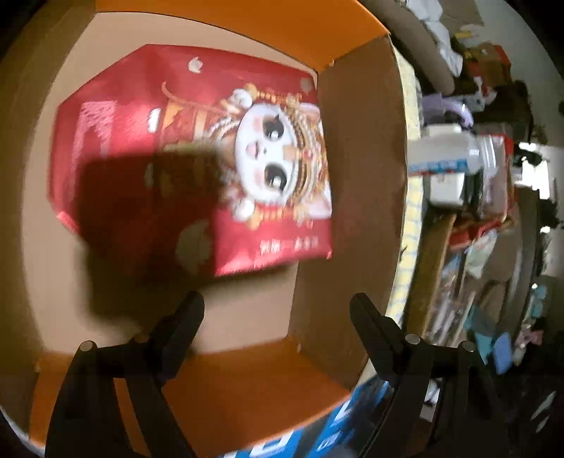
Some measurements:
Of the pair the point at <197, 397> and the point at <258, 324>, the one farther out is the point at <258, 324>.
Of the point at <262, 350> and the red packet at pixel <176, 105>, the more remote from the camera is the point at <262, 350>.
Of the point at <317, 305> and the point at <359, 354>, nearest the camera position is the point at <359, 354>.
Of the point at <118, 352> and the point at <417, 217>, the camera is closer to the point at <118, 352>.
